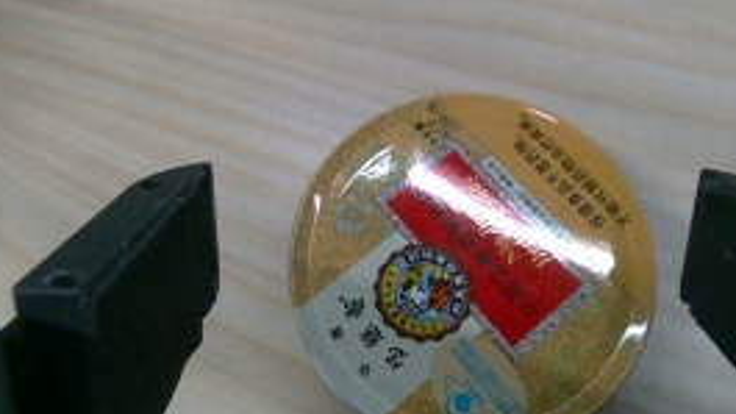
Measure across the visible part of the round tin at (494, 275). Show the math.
True span ≈ 6.8 cm
Edges: (293, 275), (654, 275)
Span in the image = 654 - 293 = 361 px
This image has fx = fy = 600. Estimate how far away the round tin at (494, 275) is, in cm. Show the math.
Distance = focal length · true span / span in the image = 600 · 6.8 / 361 = 11.3 cm
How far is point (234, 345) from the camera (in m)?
0.132
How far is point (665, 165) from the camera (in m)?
0.145
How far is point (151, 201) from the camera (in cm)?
8.2
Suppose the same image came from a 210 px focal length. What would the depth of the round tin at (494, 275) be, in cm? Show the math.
Distance = focal length · true span / span in the image = 210 · 6.8 / 361 = 4.0 cm
